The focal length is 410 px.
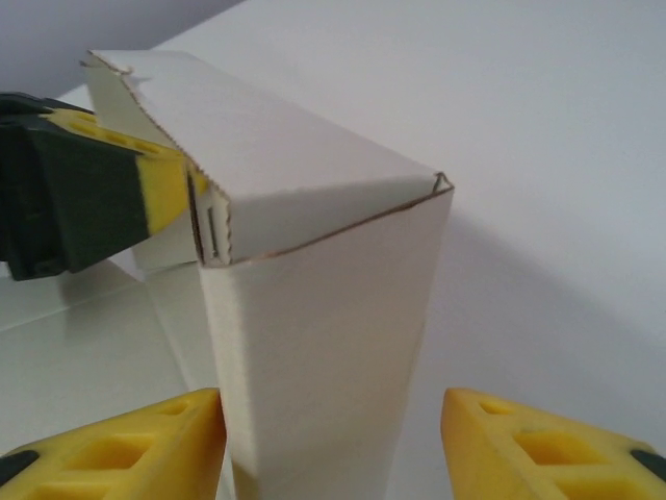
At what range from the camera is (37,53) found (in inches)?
19.34

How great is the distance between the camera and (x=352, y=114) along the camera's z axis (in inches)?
14.47

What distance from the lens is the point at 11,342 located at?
0.876 ft

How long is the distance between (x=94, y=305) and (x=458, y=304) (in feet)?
0.796

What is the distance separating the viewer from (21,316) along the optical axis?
0.921 feet

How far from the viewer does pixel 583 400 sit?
0.208 m

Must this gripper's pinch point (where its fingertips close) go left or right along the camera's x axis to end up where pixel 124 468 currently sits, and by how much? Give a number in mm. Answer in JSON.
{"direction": "left", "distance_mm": 38}

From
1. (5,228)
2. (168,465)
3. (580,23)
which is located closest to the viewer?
(168,465)

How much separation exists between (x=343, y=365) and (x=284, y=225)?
0.033 m

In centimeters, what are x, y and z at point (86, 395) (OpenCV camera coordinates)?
(-14.6, 8.6, 23.6)

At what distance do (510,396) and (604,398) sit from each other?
46 mm

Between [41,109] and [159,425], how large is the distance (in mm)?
157

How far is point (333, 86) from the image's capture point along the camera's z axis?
395 mm

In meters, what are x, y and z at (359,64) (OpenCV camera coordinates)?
(0.025, -0.187, 0.408)

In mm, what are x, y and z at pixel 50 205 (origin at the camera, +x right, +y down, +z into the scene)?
(-107, -16, 152)

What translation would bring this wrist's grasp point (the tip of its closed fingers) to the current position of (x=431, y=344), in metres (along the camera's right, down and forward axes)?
(0.055, 0.020, 0.144)

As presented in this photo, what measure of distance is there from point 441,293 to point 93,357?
221mm

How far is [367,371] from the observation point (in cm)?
8.4

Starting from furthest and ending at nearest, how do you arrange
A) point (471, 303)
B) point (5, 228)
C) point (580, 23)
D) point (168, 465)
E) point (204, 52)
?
point (204, 52), point (580, 23), point (471, 303), point (5, 228), point (168, 465)

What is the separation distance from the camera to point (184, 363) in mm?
245

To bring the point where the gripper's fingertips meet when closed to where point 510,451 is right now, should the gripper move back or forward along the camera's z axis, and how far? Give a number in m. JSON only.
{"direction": "back", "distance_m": 0.029}

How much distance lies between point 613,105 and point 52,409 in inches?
17.53

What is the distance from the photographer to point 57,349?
0.257 m

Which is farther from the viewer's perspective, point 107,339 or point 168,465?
point 107,339

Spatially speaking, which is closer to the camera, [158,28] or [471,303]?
[471,303]

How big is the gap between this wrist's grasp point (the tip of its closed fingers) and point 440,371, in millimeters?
150

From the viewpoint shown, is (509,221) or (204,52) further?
(204,52)
